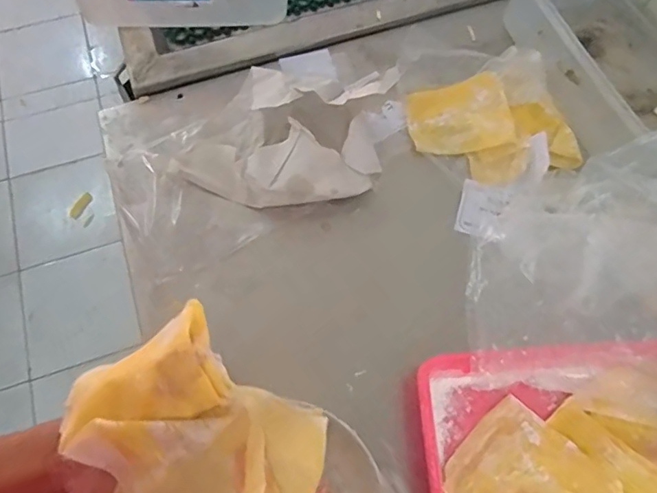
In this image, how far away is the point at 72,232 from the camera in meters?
1.45

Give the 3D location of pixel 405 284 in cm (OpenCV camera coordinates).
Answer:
(8.0, 3.8, 56.6)

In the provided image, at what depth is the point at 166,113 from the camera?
2.061ft

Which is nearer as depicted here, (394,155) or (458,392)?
(458,392)

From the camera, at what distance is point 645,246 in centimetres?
54.1

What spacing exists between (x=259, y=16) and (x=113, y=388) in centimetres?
50.9

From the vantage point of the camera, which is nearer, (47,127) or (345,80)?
(345,80)

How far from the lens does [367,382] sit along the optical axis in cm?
52.7

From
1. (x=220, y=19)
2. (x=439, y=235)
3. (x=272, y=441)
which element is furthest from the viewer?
(x=220, y=19)

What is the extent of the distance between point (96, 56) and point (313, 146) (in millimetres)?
1405

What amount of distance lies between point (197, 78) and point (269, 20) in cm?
12.4

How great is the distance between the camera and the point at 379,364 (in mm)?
532

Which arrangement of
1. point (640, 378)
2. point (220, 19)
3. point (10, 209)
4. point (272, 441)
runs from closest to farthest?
point (272, 441), point (640, 378), point (220, 19), point (10, 209)

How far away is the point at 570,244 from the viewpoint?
54.1 centimetres

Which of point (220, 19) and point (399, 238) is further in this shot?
point (220, 19)

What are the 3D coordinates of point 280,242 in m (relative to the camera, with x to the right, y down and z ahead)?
(-0.054, -0.006, 0.576)

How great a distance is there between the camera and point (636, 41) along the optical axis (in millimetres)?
687

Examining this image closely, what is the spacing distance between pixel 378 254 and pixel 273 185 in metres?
0.14

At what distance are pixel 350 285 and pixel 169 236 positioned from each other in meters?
0.20

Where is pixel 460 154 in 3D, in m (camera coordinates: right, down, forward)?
(0.154, -0.109, 0.616)

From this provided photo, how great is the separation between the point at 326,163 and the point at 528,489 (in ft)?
1.15

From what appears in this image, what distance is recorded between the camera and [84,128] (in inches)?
61.00

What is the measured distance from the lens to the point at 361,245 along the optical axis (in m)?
0.58
